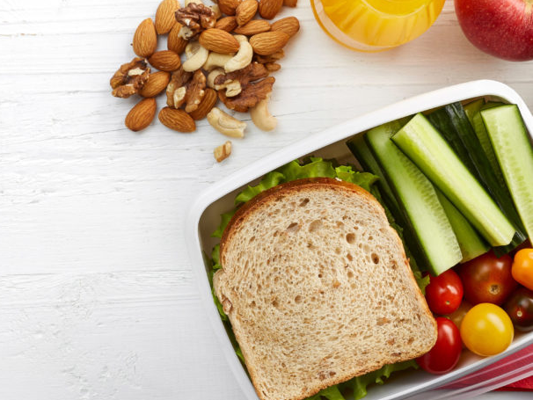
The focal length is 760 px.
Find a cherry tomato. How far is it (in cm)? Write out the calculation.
Position in the image: (442, 349)
Endpoints: (433, 373), (453, 322)
Size in the image = √((453 − 433)² + (373 − 322)²) = 55 px
Actual size ≈ 2.9 cm
Depth = focal length × actual size ÷ size in the image = 760 × 2.9 ÷ 55 = 40.1 cm
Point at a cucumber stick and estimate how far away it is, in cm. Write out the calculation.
Position in the image: (417, 200)
Endpoints: (378, 127), (450, 265)
Size in the image = √((450 − 378)² + (265 − 127)²) = 156 px
Actual size ≈ 8.3 cm
Depth = focal length × actual size ÷ size in the image = 760 × 8.3 ÷ 156 = 40.4 cm
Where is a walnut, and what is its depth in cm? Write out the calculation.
Position in the image: (244, 87)
Endpoints: (219, 96), (273, 77)
Size in the image = √((273 − 219)² + (96 − 77)²) = 57 px
Actual size ≈ 3.2 cm
Depth = focal length × actual size ÷ size in the image = 760 × 3.2 ÷ 57 = 42.7 cm
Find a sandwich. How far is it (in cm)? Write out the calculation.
Position in the image: (317, 284)
Endpoints: (283, 170), (346, 381)
Size in the image = √((346 − 283)² + (381 − 170)²) = 220 px
Actual size ≈ 11.7 cm
Depth = focal length × actual size ÷ size in the image = 760 × 11.7 ÷ 220 = 40.4 cm
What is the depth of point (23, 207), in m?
0.46
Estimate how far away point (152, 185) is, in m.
0.45
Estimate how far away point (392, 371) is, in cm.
42.5
